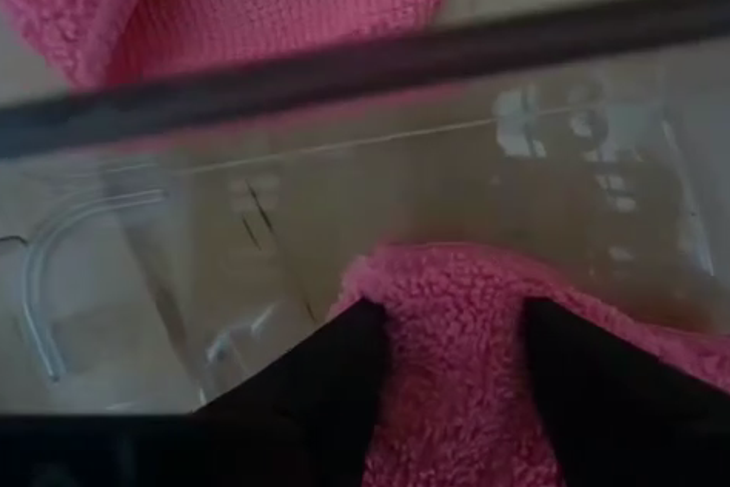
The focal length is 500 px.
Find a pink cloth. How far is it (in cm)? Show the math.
Position in the image: (128, 19)
Endpoints: (13, 21), (425, 21)
Size in pixels = 425 − 13 = 412 px
Physical size ≈ 6.8 cm
Depth = focal length × physical size / size in pixels = 500 × 6.8 / 412 = 8.3 cm
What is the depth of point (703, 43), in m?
0.103
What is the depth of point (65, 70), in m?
0.082
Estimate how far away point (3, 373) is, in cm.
11.7
